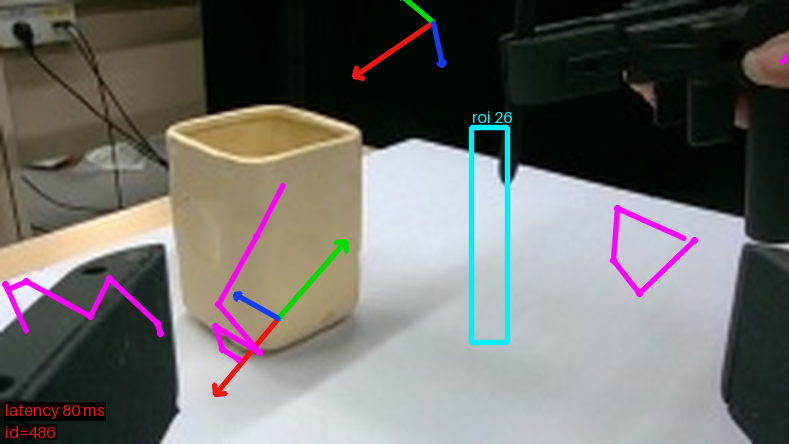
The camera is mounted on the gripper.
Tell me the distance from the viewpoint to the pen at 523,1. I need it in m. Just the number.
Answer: 0.267
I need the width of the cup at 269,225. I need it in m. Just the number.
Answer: 0.097
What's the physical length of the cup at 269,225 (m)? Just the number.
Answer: 0.138
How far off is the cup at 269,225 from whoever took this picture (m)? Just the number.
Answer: 0.348
